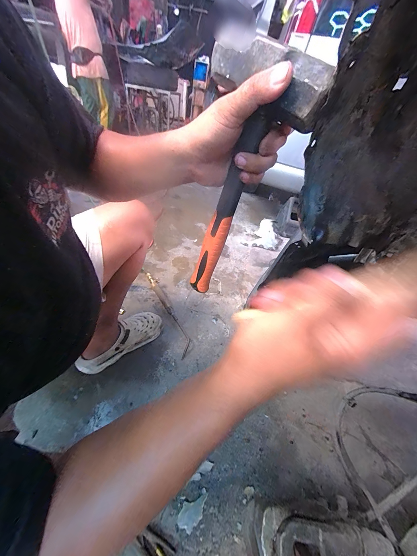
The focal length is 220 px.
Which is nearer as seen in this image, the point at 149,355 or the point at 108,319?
the point at 108,319

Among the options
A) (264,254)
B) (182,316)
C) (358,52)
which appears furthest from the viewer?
(264,254)

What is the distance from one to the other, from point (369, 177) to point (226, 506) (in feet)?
2.394

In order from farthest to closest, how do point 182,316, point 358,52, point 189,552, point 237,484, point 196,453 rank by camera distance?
point 182,316 → point 237,484 → point 189,552 → point 196,453 → point 358,52

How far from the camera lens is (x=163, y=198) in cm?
175.0

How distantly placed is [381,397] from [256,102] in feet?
3.249

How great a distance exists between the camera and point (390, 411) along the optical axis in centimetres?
75.3

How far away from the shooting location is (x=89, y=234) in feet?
1.836

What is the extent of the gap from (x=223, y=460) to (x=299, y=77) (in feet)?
2.499

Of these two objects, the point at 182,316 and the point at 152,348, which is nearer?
the point at 152,348

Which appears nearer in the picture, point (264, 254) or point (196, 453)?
point (196, 453)

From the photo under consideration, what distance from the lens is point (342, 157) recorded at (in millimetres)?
270

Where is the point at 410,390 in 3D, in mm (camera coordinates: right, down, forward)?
(708, 394, 785)

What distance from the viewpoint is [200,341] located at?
838 millimetres

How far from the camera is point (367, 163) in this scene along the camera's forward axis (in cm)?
27.7

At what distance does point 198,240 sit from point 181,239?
3.96 inches

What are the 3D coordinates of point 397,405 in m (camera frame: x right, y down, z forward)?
(0.640, 0.433, 0.758)

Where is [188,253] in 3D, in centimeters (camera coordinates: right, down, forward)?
(-10.9, -13.9, 124.6)

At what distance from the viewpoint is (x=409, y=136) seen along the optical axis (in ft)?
0.805

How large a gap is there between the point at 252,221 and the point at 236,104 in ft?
4.869

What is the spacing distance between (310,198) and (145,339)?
0.683 m

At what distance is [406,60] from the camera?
18.1 cm

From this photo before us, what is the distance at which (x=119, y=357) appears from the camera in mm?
750
